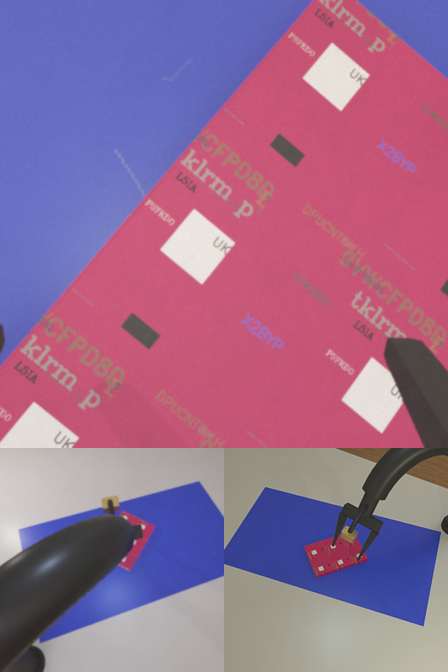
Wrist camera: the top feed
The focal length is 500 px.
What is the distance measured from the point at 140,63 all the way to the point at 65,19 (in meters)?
0.027

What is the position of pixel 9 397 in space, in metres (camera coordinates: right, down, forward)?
(-0.056, 0.045, 0.127)

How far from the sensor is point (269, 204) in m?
0.145

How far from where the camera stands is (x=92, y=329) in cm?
13.2

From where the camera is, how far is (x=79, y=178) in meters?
0.150

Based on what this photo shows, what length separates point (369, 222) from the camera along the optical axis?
0.150 metres

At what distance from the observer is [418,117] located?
0.156 meters

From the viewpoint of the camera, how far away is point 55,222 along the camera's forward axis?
0.148 m

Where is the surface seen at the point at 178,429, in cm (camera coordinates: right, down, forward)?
(-1.2, 5.6, 13.4)

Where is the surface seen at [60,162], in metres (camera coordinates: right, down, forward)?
(-0.050, -0.019, 0.150)

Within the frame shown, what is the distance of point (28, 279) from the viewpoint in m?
0.145

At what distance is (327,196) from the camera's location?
0.148 metres

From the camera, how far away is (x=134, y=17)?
158mm
